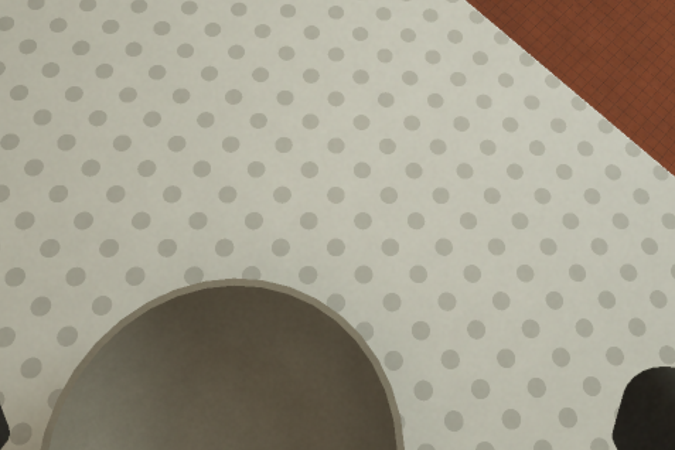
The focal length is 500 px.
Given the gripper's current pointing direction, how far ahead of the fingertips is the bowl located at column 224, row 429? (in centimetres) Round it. About 10 centimeters, forward only.
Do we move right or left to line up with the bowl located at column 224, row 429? Pretty sure it's left.
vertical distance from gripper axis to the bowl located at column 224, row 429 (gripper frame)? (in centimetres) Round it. About 11 centimeters down.
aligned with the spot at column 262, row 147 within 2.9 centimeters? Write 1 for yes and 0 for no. 0
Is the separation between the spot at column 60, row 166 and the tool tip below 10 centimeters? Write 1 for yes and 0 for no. 0
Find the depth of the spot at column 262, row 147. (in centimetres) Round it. It's about 27 centimeters away.
